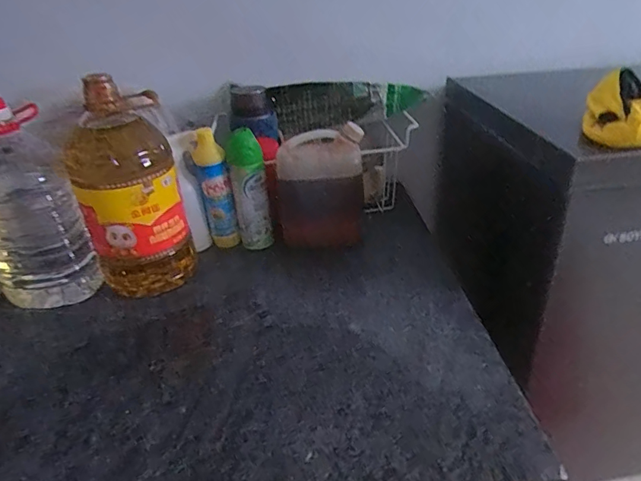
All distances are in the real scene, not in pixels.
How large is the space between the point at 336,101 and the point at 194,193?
434 mm

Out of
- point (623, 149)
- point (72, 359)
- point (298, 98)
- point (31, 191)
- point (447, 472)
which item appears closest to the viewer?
point (447, 472)

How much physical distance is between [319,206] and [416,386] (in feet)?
1.453

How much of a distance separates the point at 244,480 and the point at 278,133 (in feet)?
2.777

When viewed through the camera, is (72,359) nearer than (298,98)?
Yes

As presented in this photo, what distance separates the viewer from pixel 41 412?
26.13 inches

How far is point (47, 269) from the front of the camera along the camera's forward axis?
82.0cm

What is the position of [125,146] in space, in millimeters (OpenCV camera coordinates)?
(-365, -176, 919)

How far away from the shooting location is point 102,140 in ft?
2.957

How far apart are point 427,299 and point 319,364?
0.215 metres

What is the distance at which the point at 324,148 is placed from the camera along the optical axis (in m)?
0.919

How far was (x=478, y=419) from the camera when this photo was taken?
0.568 meters

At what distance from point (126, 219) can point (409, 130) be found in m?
0.568

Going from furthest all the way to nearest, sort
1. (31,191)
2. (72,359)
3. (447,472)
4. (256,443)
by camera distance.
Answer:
(31,191) > (72,359) > (256,443) > (447,472)

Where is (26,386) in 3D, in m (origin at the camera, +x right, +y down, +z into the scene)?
(-0.421, 0.210, 0.710)

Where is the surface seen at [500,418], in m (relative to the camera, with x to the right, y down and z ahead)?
(0.217, 0.215, 0.562)

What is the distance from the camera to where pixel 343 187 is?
0.935 metres

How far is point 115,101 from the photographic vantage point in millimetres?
802

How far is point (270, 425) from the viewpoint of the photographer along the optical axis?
0.592 metres

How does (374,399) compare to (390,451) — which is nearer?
(390,451)

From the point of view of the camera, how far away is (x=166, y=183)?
803 mm

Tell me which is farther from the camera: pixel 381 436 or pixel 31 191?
pixel 31 191

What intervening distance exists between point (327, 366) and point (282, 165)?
419mm
